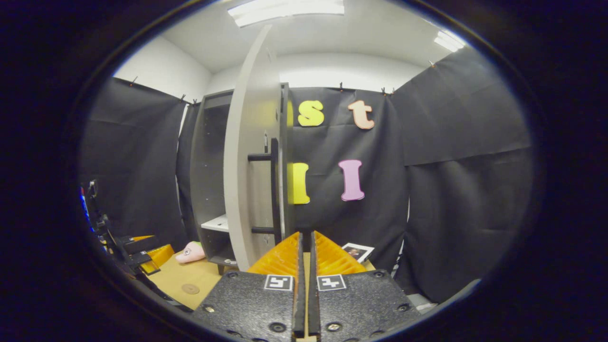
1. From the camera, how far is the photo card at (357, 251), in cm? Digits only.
58.6
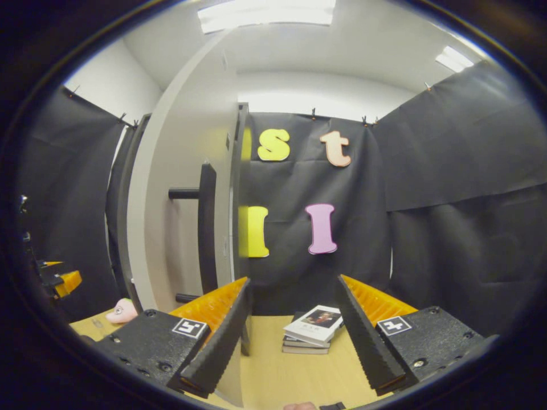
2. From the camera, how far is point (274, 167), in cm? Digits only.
86.8
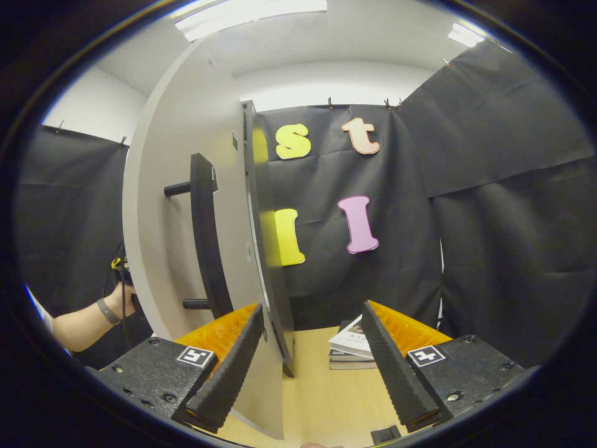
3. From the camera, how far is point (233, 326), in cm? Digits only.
10.4
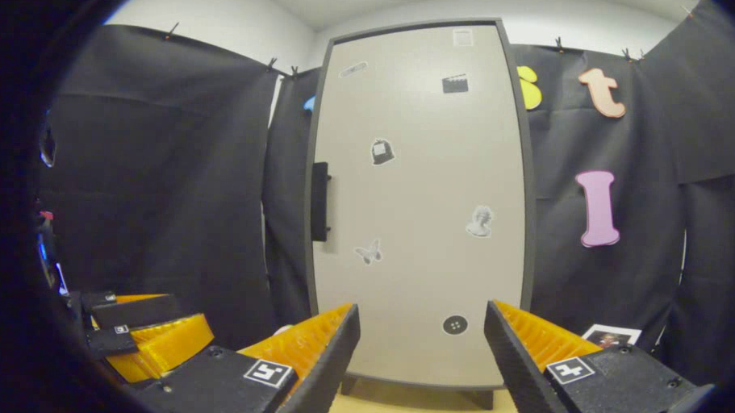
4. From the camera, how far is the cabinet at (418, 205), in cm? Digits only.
37.8
